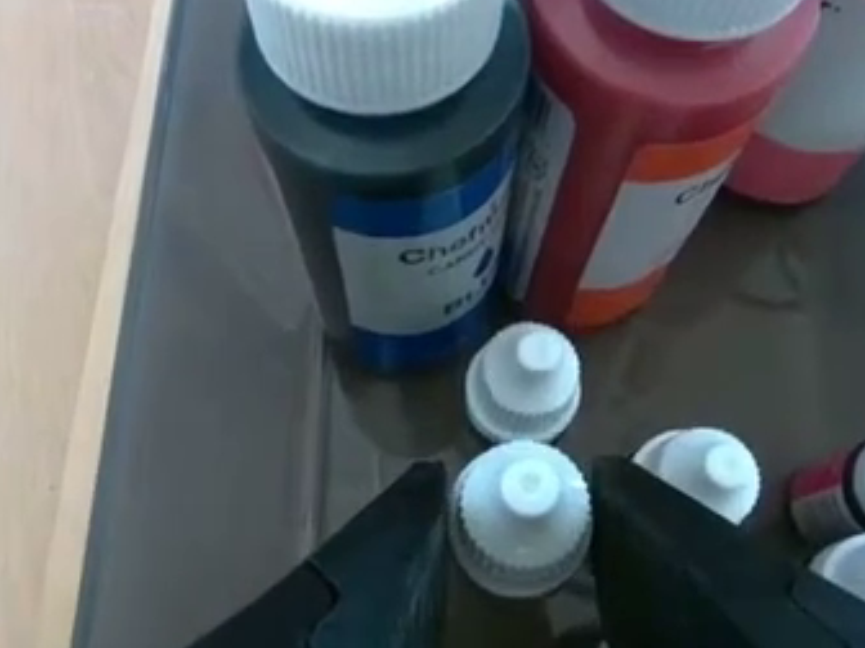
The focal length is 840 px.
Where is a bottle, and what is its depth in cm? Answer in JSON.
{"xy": [670, 3], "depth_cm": 9.1}
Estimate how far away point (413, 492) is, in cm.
9.3
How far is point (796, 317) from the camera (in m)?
0.169
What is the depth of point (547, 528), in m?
0.100
